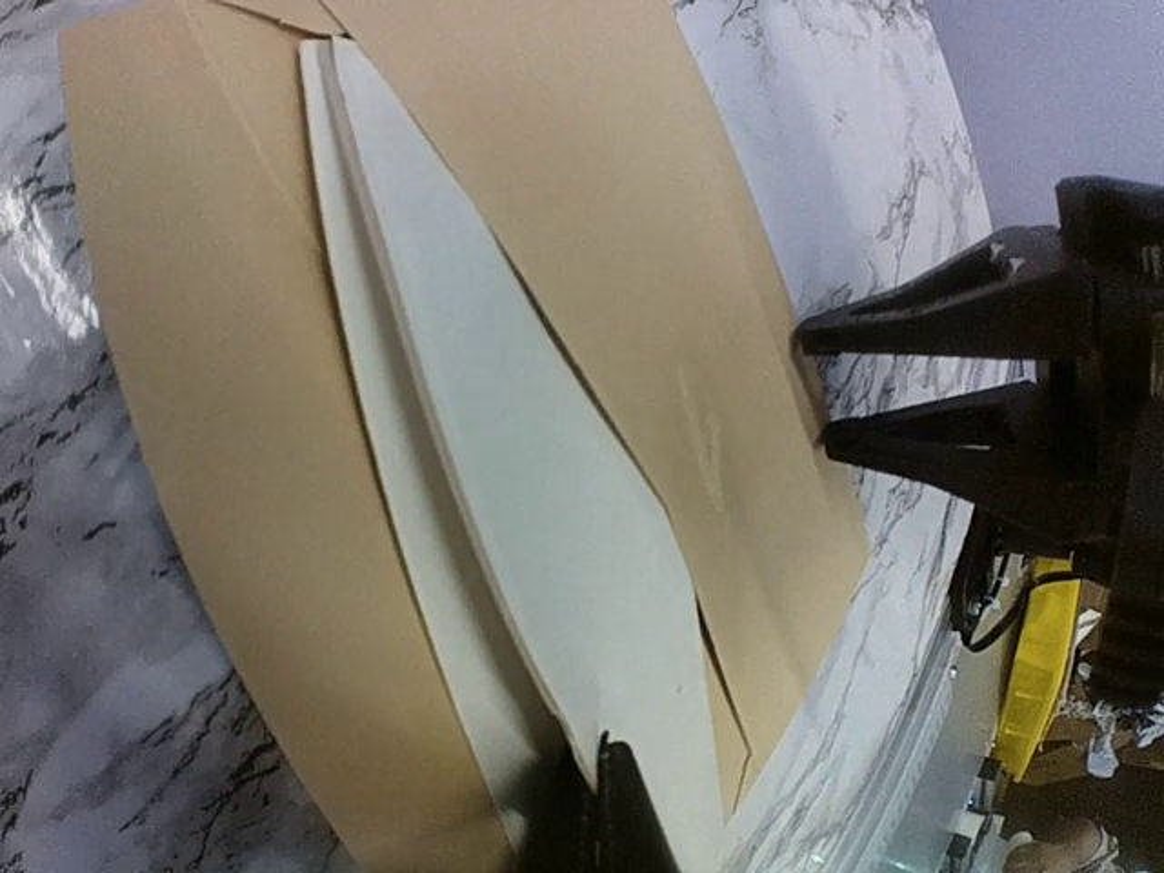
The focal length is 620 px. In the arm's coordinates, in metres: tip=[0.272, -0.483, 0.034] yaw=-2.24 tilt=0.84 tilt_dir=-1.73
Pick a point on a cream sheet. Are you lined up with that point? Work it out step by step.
Cream sheet: at (530, 471)
Where the gripper would land if lowered straight down: (532, 731)
Gap right in the image ≈ 0.001 m
Gap up in the image ≈ 0.048 m
Image right, in the arm's axes = (cos(yaw), sin(yaw)) = (cos(-2.24), sin(-2.24)) = (-0.620, -0.784)
Image up, in the arm's axes = (-sin(yaw), cos(yaw)) = (0.784, -0.620)
Move = gap right × image right + gap up × image up = 0.001 × (-0.620, -0.784) + 0.048 × (0.784, -0.620) = (0.037, -0.031) m
New position = tip + move = (0.272, -0.483) + (0.037, -0.031) = (0.309, -0.514) m
Distance to move = √(0.037² + (-0.031)²) = 0.048 m
Lined up (within 0.02 m)? 0.048 ≥ 0.02, so no
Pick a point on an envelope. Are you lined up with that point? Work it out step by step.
Envelope: at (619, 182)
Where the gripper would land if lowered straight down: (532, 731)
Gap right in the image ≈ 0.027 m
Gap up in the image ≈ 0.105 m
Image right, in the arm's axes = (cos(yaw), sin(yaw)) = (cos(-2.24), sin(-2.24)) = (-0.620, -0.784)
Image up, in the arm's axes = (-sin(yaw), cos(yaw)) = (0.784, -0.620)
Move = gap right × image right + gap up × image up = 0.027 × (-0.620, -0.784) + 0.105 × (0.784, -0.620) = (0.066, -0.086) m
New position = tip + move = (0.272, -0.483) + (0.066, -0.086) = (0.338, -0.569) m
Distance to move = √(0.066² + (-0.086)²) = 0.108 m
Lined up (within 0.02 m)? 0.108 ≥ 0.02, so no
